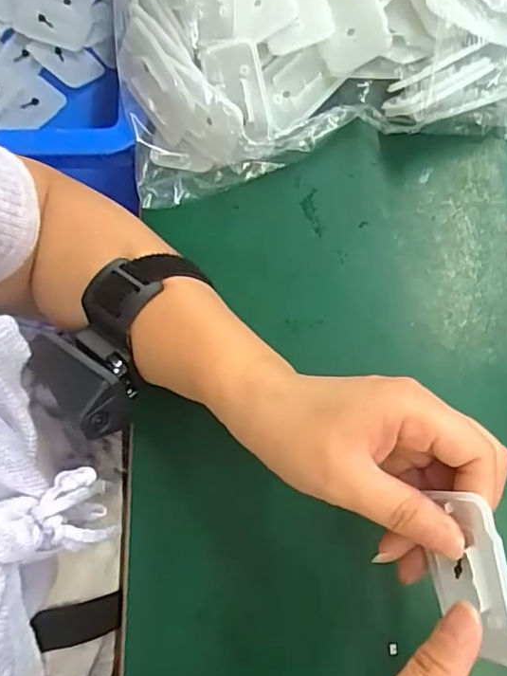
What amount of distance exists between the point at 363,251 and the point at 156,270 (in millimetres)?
134

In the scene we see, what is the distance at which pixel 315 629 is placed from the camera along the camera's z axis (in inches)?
11.31

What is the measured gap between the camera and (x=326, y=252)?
352 mm

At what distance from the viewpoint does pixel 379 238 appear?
35.0 centimetres

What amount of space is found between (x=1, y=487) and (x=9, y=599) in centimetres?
4.8

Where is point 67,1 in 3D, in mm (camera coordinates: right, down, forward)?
(-165, -314, 564)

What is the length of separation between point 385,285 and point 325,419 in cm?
14.8

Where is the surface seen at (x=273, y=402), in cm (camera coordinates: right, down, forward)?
(1.1, 2.9, 23.3)

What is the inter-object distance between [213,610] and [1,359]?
170 millimetres

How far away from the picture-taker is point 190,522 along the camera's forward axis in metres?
0.311

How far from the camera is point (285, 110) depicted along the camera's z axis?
360 mm

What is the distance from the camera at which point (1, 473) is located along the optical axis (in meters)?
0.245

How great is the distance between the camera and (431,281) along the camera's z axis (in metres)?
0.338

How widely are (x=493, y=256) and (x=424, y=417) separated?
0.171m

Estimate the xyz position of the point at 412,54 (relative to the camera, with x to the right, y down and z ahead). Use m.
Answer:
(0.104, -0.177, 0.340)

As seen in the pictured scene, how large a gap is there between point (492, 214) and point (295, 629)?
10.98 inches

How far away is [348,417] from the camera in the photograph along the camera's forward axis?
0.217m

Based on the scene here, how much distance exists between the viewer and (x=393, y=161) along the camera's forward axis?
0.367 m
